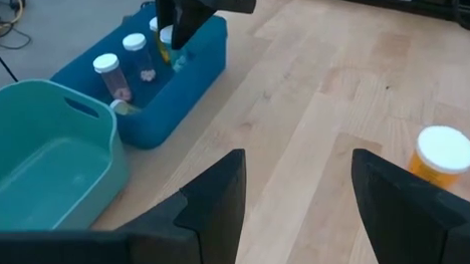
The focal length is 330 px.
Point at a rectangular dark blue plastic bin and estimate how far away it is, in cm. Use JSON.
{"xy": [166, 96], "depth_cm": 33.5}
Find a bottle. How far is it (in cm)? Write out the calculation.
Location: (135, 46)
Endpoints: (130, 34), (153, 80)
Size in the image = sqrt((153 - 130)^2 + (80 - 34)^2) = 51 px
Actual size: about 6.5 cm
Distance from the camera = focal length * actual size / size in the image = 330 * 6.5 / 51 = 42.1 cm
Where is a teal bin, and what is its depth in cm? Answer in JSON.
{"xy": [37, 166], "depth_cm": 34.1}
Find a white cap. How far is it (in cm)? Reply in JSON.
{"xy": [445, 149], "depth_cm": 26.6}
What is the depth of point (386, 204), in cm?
8.1
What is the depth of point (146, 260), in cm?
4.0
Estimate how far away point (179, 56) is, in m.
0.425
